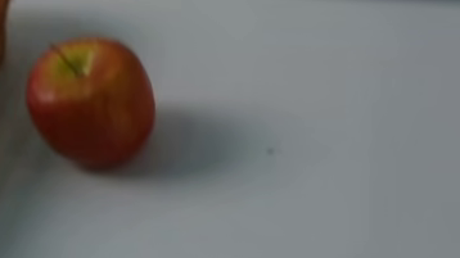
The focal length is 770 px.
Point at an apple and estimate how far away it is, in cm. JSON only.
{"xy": [90, 103], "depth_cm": 48.6}
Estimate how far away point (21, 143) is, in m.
0.556
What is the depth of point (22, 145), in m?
0.554
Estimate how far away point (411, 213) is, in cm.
50.5
